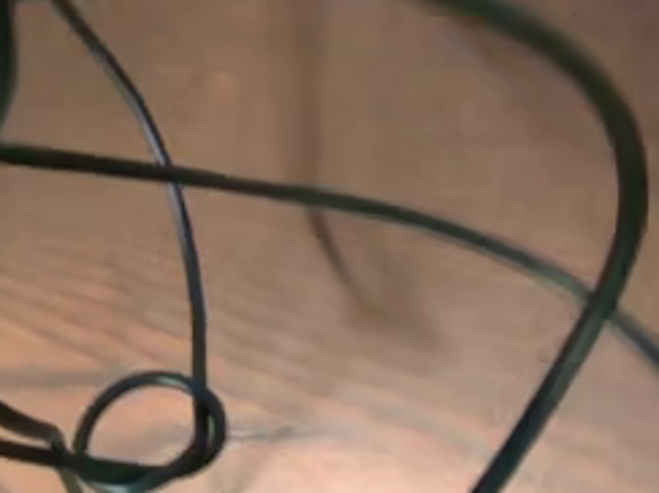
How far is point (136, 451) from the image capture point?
34.2cm

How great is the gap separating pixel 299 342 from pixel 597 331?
10.3 centimetres

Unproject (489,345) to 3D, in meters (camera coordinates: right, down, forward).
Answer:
(0.053, 0.034, 0.307)

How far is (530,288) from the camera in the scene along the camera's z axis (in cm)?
30.7

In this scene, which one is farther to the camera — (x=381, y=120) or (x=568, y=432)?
(x=381, y=120)

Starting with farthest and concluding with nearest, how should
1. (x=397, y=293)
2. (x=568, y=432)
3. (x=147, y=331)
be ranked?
1. (x=147, y=331)
2. (x=397, y=293)
3. (x=568, y=432)

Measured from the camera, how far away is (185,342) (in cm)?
34.4

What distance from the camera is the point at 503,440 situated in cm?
29.9

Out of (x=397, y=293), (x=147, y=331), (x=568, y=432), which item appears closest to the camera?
(x=568, y=432)

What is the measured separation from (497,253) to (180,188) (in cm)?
12.9

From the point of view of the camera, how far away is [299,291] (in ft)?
1.09

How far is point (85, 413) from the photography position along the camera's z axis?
1.157 feet

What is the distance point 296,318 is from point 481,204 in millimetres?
78

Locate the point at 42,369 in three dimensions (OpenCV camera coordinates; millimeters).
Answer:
(-124, 53, 364)

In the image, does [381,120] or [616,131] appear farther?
[381,120]

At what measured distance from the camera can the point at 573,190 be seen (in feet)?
1.01

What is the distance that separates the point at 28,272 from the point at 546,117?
0.22 metres

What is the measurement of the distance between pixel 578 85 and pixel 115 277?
7.49 inches

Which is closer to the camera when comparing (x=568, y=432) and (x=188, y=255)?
(x=568, y=432)

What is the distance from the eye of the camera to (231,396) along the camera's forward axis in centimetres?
33.4

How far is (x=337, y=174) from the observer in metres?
0.34

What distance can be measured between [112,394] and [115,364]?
0.040ft

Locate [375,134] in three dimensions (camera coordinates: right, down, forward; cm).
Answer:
(1.6, -4.1, 33.6)
